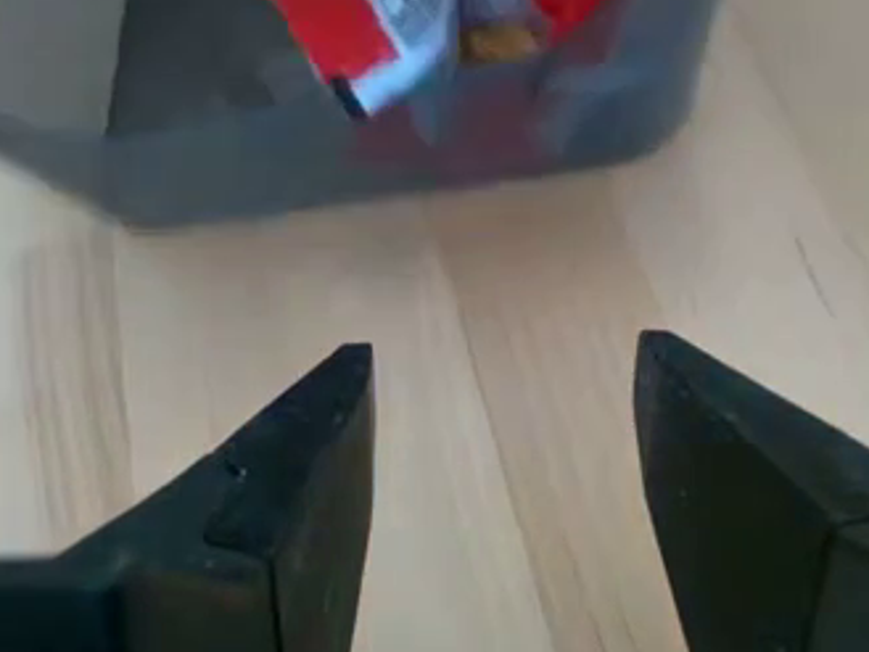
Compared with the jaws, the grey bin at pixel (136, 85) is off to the left.
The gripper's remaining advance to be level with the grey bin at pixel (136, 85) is 184 mm.
